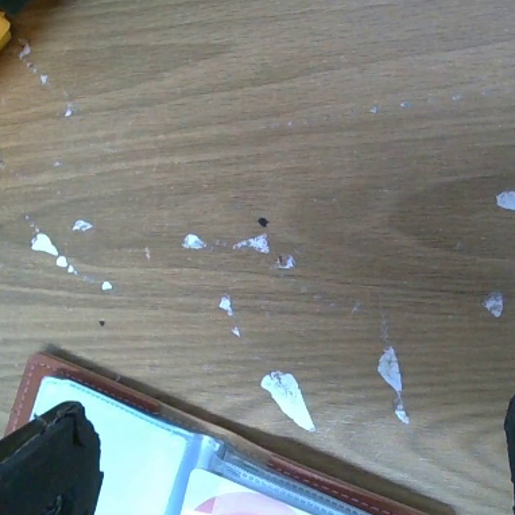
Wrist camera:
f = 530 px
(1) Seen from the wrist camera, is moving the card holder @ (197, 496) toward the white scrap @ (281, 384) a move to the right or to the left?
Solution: right
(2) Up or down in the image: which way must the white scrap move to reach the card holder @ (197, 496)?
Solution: down
